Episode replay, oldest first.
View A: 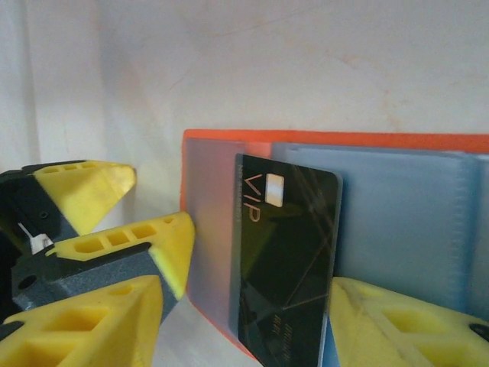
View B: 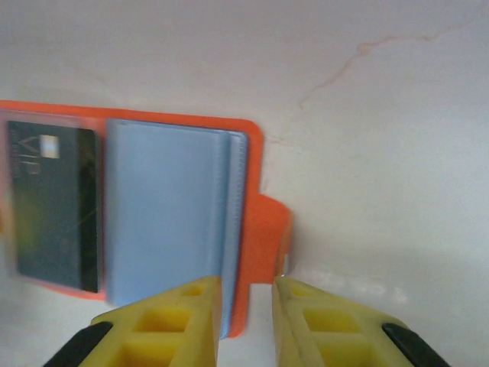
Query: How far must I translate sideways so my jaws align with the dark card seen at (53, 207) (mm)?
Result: left 101 millimeters
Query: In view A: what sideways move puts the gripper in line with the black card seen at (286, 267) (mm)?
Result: right 15 millimeters
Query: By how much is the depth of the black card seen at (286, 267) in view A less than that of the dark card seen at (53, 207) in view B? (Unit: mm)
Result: 44 millimeters
